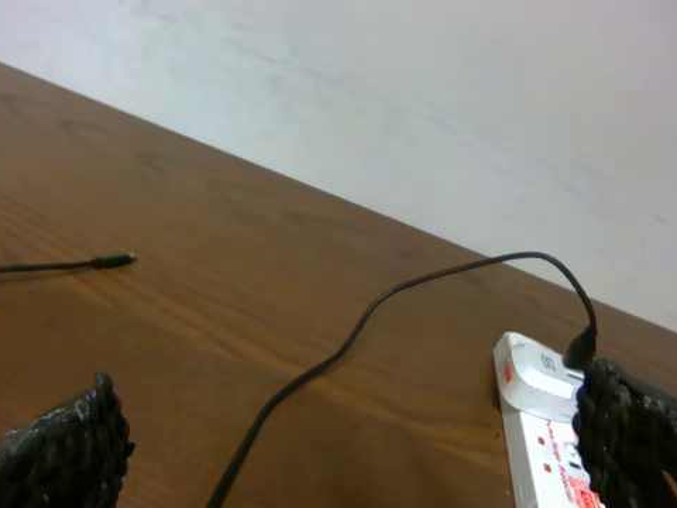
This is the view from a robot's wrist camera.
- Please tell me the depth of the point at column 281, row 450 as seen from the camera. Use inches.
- 11.0 in.
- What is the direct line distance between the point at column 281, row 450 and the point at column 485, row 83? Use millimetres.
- It's about 456 mm.
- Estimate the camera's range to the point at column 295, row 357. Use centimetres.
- About 34.8 cm from the camera.
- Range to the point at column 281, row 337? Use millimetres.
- 362 mm from the camera.
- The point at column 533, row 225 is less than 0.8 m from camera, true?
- yep
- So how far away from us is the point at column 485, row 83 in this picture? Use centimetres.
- Its depth is about 53.1 cm.
